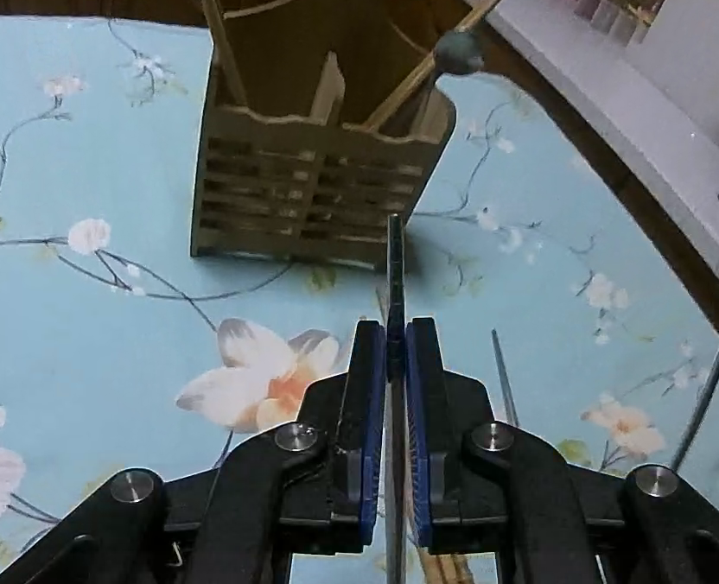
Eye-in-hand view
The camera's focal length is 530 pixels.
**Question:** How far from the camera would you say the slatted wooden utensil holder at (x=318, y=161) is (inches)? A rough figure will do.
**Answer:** 12 in

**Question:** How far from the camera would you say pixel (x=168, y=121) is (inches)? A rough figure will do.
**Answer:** 17 in

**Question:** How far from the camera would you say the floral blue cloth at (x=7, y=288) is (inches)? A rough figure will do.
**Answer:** 11 in

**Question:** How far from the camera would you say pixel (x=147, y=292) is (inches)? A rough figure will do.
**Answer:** 12 in

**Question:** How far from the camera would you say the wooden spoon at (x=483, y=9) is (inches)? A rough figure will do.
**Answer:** 12 in

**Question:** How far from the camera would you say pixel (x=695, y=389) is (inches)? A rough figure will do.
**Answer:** 16 in

